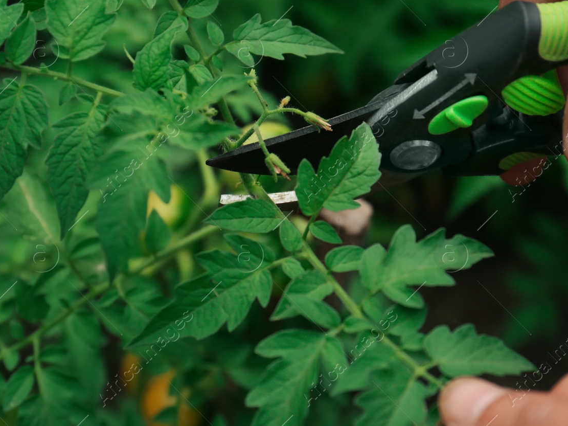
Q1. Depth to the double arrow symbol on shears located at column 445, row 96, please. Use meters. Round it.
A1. 0.26 m

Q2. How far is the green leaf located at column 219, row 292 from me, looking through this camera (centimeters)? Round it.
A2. 23 cm

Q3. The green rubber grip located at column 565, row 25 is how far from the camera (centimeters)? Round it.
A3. 26 cm

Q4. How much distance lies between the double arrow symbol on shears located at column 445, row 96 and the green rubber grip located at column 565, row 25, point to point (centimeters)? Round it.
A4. 4 cm

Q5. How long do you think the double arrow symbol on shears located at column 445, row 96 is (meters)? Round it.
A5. 0.02 m

